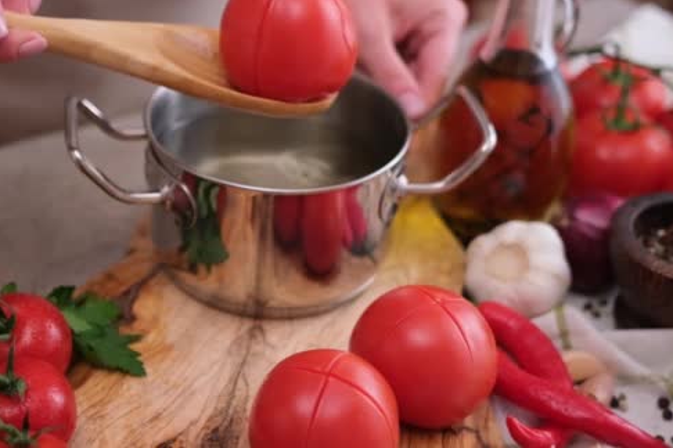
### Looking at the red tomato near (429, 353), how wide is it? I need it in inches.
Approx. 2.6 in

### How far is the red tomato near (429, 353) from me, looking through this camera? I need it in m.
Approx. 0.616 m

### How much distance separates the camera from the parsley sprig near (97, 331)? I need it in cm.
Approx. 66.8 cm

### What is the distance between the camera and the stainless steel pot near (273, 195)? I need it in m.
Approx. 0.646 m

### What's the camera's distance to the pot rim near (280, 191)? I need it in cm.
Approx. 64.3 cm

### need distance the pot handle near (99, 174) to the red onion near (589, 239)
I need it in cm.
Approx. 27.3 cm

